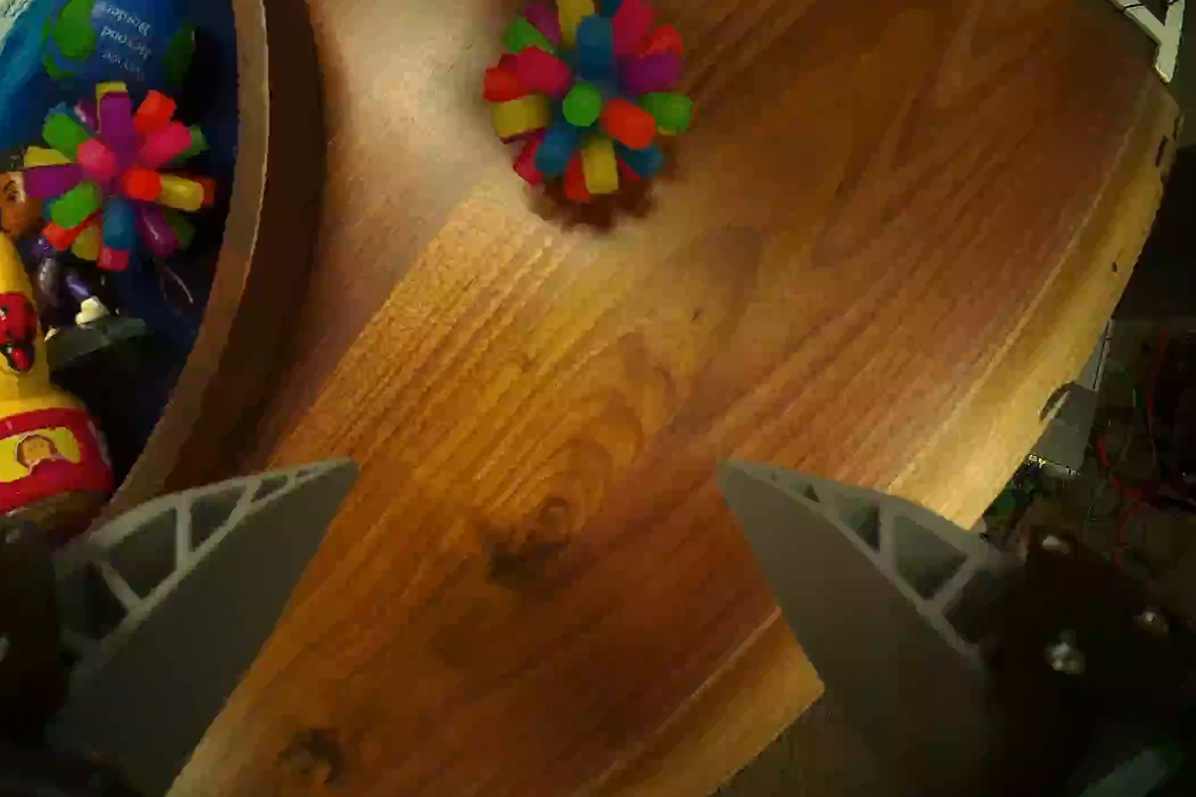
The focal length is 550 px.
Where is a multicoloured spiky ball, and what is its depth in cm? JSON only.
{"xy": [583, 80], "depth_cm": 17.6}
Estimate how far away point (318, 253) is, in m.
0.244
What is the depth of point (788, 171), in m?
0.222
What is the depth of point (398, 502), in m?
0.238
